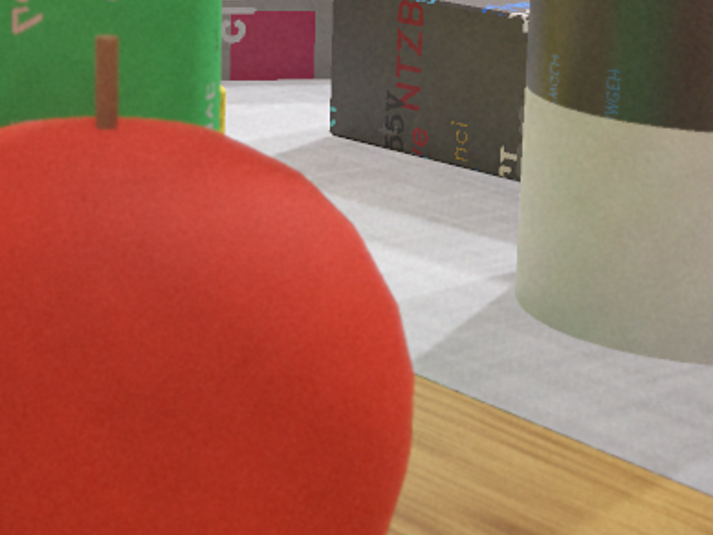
Depth estimate for point x=640, y=15, please. Round it. -> 36cm from the camera.
What's the range from the camera to point x=633, y=52? Round it. -> I'd say 36cm.
is the camera less than 100cm away from point x=453, y=4
Return a boolean. -> True
Let me know the depth of point x=437, y=405. Round it. -> Somewhere near 35cm.
what is distance between point x=437, y=405 and point x=567, y=343
Round it. -> Straight line: 4cm.
